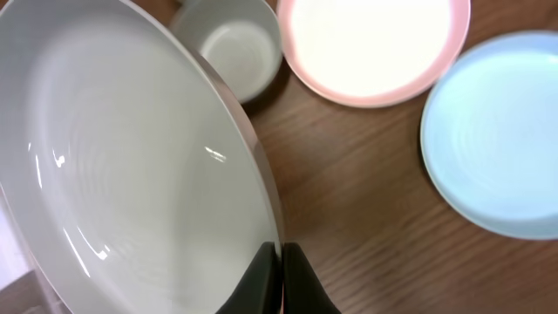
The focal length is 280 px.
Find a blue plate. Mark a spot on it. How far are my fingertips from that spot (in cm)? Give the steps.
Where the fingertips would meet: at (275, 259), depth ~ 9.5 cm
Blue plate: at (493, 131), depth ~ 27.1 cm
Ahead = object depth - fingertip depth = 27.1 - 9.5 = 17.6 cm
Right of the fingertips ~ 21.0 cm
Down from the fingertips ~ -5.9 cm
Distance = sqrt(ahead**2 + right**2 + down**2) = sqrt(17.6**2 + 21.0**2 + (-5.9)**2) = 28.0 cm
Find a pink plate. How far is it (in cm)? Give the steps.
Location: (370, 47)
Edge pixels: (285, 54), (458, 54)
Span in the image = 458 - 285 = 173 px
Real span ~ 17.1 cm
Depth = focal length * real span / span in the image = 280 * 17.1 / 173 = 27.7 cm
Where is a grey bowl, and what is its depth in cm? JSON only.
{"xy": [236, 44], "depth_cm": 31.9}
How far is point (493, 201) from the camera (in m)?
0.270
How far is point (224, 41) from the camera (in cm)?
32.2
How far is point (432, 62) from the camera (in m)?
0.282
